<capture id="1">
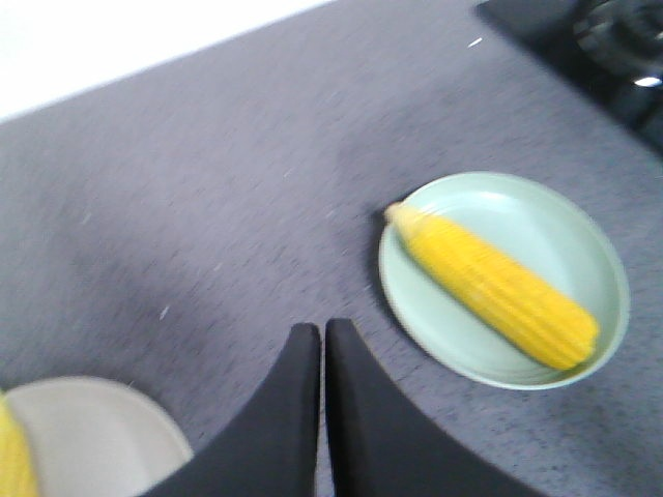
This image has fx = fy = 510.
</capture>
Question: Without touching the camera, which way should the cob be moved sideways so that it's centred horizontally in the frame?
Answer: left

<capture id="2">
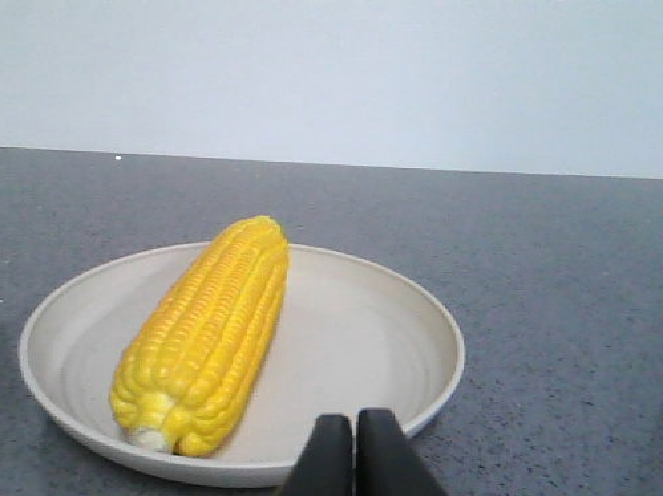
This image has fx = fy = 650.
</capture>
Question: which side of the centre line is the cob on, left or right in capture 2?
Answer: left

